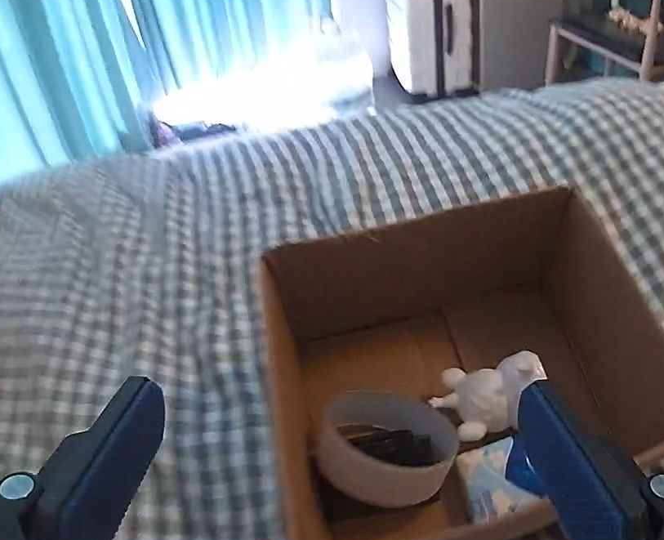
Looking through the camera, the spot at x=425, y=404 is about 34.2 cm away.
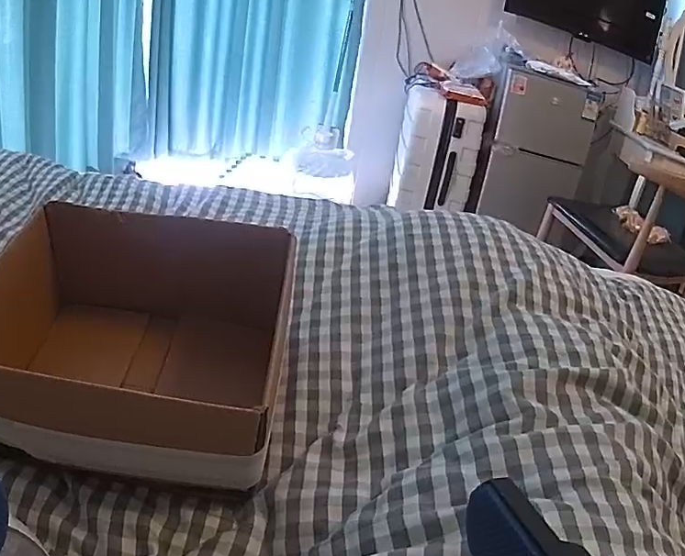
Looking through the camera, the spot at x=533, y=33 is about 217.8 cm away.
